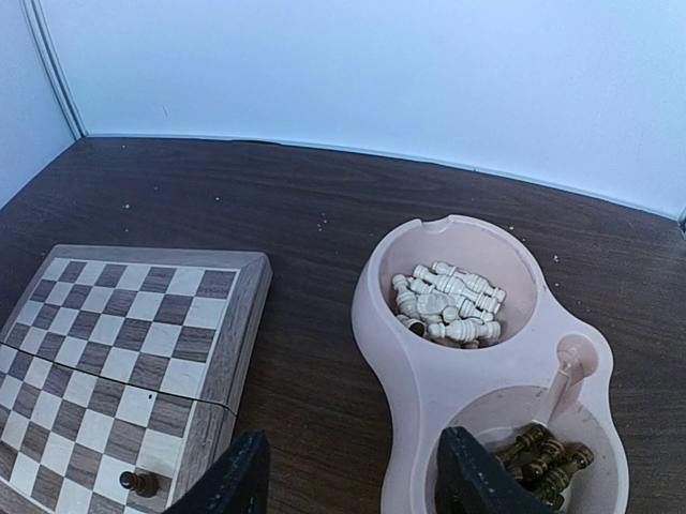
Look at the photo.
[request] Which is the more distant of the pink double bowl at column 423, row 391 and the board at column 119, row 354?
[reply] the board
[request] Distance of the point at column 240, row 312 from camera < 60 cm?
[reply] yes
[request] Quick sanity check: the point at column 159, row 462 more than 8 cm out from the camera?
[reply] yes
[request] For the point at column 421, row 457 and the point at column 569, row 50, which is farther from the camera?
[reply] the point at column 569, row 50
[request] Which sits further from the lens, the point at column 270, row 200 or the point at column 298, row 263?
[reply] the point at column 270, row 200
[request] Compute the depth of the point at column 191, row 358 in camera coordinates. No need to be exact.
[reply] approx. 25 cm
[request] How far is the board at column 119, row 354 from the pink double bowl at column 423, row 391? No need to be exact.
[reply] approx. 23 cm
